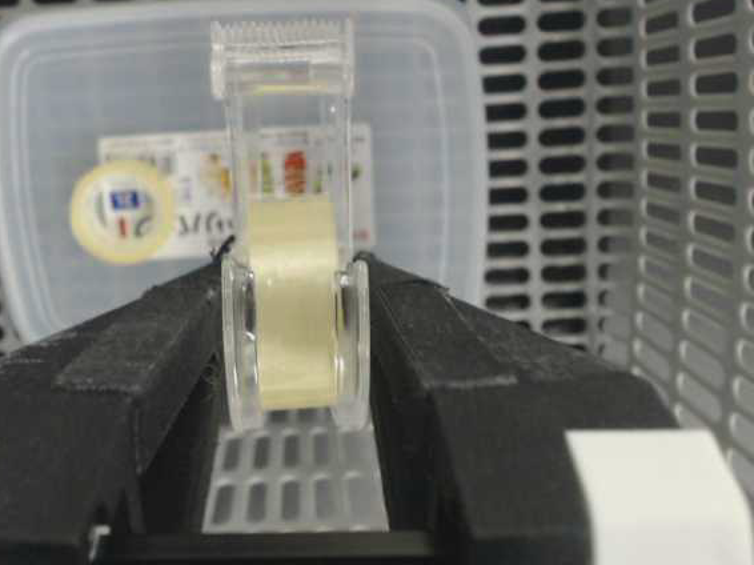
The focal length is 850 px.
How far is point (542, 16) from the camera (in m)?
0.428
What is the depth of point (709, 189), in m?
0.375
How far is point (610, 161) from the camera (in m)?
0.441
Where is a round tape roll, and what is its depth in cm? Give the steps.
Pixel: (121, 204)
Edges: (71, 212), (175, 212)
Span in pixels = 175 − 71 = 104 px
True span ≈ 4.2 cm
Depth = focal length × true span ÷ span in pixels = 850 × 4.2 ÷ 104 = 34.3 cm
